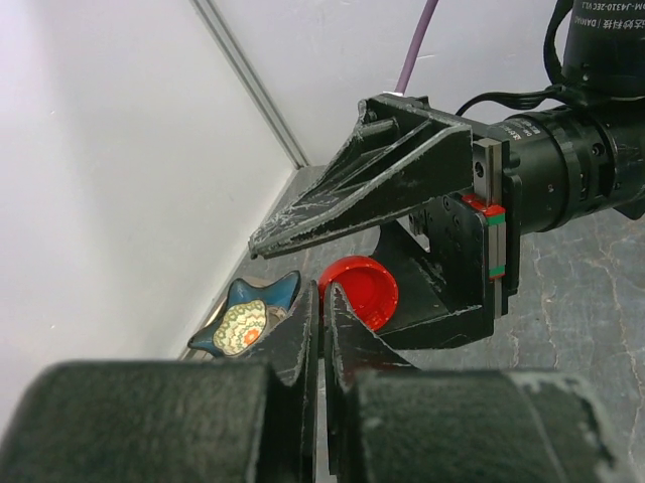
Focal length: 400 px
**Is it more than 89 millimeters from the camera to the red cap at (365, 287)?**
yep

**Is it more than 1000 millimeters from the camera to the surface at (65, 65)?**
nope

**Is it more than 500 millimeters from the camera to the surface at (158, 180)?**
yep

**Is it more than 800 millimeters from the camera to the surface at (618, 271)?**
nope

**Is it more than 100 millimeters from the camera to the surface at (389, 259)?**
yep

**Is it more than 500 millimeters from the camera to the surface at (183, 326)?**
yep

